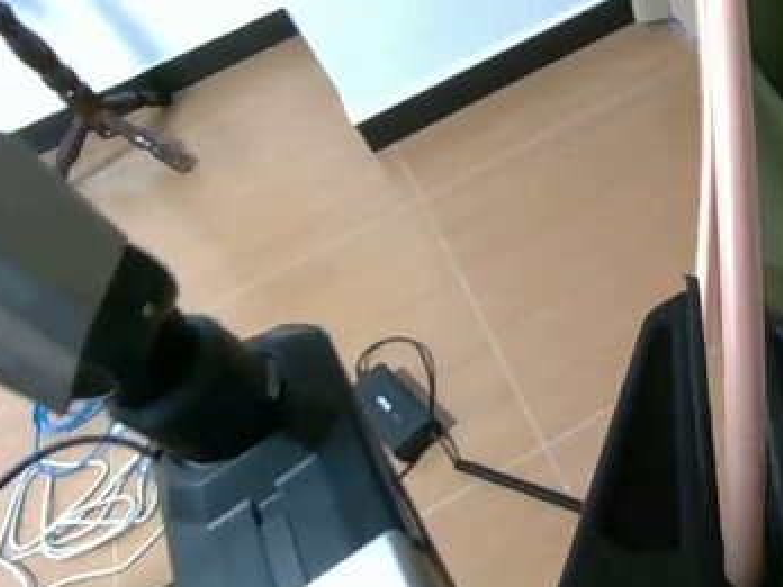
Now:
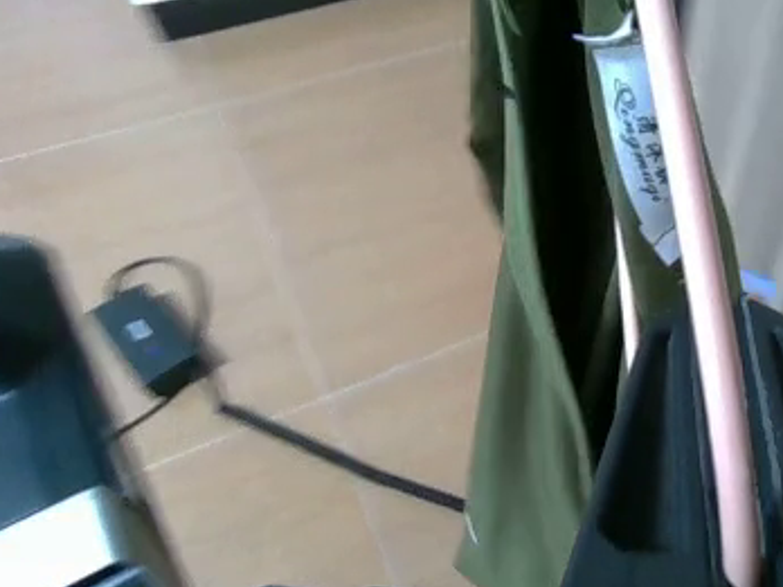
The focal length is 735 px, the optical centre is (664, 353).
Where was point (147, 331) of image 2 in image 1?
[388, 404]
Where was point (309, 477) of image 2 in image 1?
[539, 522]
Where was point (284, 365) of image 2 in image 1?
[504, 420]
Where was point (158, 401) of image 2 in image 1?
[405, 465]
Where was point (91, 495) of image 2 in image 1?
[387, 538]
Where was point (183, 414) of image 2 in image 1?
[428, 474]
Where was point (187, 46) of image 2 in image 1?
[388, 153]
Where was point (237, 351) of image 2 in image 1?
[461, 414]
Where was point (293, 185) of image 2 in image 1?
[491, 256]
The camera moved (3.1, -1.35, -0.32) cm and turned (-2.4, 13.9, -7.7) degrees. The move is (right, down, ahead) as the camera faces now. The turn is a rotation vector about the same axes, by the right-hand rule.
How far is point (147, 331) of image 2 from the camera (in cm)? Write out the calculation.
Same point in image 1: (388, 404)
Lens distortion: too large to triangulate
Estimated depth ≈ 122.2 cm
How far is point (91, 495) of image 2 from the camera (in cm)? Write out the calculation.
Same point in image 1: (387, 538)
Lens distortion: too large to triangulate
Estimated depth ≈ 38.8 cm
